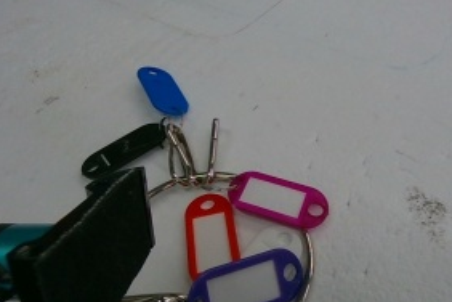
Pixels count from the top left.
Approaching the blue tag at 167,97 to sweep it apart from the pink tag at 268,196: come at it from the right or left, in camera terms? Right.
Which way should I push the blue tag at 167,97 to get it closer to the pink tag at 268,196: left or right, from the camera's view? Right.
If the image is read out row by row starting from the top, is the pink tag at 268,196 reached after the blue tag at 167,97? Yes.
